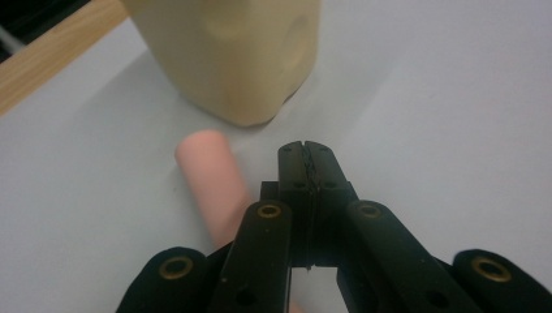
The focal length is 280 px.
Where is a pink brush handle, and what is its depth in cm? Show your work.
Location: (211, 178)
Endpoints: (193, 196), (241, 175)
Apparent span = √((241 - 193)² + (196 - 175)²) = 52 px
Actual span ≈ 2.6 cm
Depth = focal length · actual span / apparent span = 280 · 2.6 / 52 = 14.0 cm
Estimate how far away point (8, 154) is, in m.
0.194
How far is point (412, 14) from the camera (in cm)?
22.1
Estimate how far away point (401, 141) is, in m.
0.171
